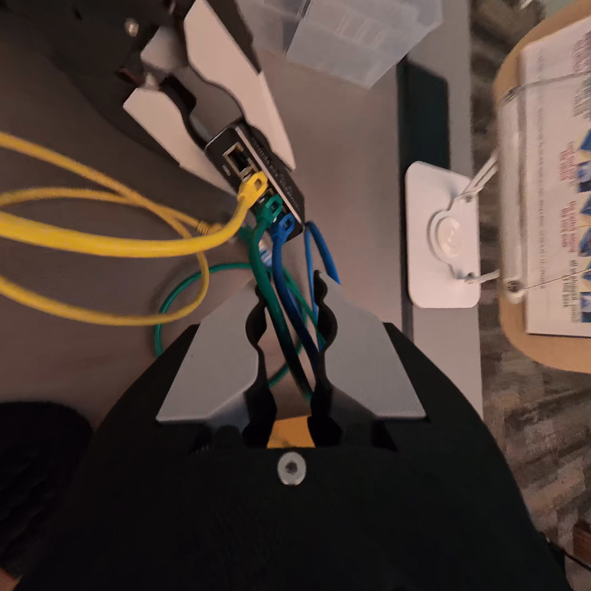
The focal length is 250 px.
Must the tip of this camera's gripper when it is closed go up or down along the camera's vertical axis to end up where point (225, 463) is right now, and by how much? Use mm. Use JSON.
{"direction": "down", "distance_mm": 46}

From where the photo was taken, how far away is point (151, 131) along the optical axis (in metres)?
0.160

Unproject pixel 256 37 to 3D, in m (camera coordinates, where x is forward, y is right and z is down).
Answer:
(0.281, -0.044, -0.293)

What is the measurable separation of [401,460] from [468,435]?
0.070 ft

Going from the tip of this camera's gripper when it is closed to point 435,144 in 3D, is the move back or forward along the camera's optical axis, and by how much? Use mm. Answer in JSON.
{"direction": "forward", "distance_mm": 260}

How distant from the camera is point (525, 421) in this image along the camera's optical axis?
169.9cm

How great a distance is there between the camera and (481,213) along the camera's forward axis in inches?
62.16

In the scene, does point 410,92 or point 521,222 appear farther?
point 410,92

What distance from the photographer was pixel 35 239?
7.1 cm

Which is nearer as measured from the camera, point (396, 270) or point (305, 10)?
point (305, 10)

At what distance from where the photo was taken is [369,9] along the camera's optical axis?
9.92 inches

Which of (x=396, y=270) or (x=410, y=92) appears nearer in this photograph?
(x=396, y=270)

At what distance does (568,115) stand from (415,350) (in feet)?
1.024

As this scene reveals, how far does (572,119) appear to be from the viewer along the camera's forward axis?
0.225 meters

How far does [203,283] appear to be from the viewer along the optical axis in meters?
0.238

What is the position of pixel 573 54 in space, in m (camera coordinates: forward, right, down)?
(0.226, 0.253, -0.219)

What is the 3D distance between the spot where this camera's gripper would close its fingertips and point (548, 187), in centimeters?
26.7

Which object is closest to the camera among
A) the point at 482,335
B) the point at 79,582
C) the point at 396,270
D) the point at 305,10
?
the point at 79,582

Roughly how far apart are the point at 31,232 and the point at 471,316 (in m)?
0.525

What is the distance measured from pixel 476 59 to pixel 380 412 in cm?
266.8

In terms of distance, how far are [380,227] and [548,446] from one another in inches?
99.32

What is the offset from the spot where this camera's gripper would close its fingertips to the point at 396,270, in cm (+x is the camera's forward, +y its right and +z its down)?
(21.4, 15.2, -2.5)

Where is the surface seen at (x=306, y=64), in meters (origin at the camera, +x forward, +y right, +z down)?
(0.318, 0.014, -0.296)

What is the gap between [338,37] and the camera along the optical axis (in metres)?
0.281

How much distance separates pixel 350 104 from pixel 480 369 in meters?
0.472

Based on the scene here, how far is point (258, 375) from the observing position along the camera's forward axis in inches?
2.96

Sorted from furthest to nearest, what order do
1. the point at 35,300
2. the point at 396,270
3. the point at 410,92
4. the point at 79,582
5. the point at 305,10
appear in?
1. the point at 410,92
2. the point at 396,270
3. the point at 305,10
4. the point at 35,300
5. the point at 79,582
